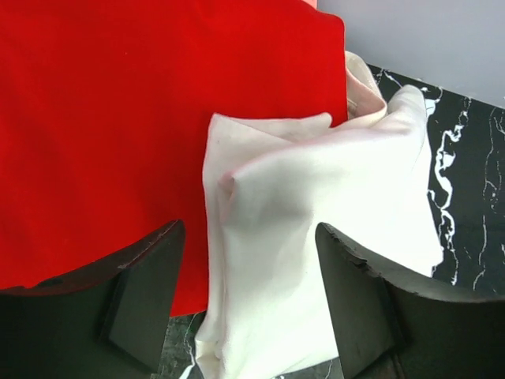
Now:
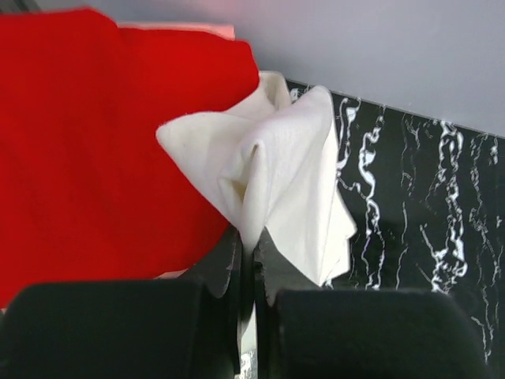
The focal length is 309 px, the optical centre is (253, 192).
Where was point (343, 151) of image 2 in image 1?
hidden
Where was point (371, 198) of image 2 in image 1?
[446, 209]
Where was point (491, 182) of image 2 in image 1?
out of view
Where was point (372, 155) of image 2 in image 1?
[451, 157]
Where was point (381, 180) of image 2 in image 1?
[459, 188]
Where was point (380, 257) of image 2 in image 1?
[452, 278]
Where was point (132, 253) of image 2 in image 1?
hidden
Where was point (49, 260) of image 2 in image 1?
hidden
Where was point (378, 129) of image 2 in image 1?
[460, 127]
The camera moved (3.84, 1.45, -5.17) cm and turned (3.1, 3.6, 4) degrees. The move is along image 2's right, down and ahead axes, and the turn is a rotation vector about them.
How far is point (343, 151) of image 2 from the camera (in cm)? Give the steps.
Same point in image 1: hidden, so can't triangulate
Estimated depth: about 39.4 cm
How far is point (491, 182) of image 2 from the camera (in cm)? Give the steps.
Same point in image 1: out of view, so can't triangulate
Estimated depth: about 44.6 cm
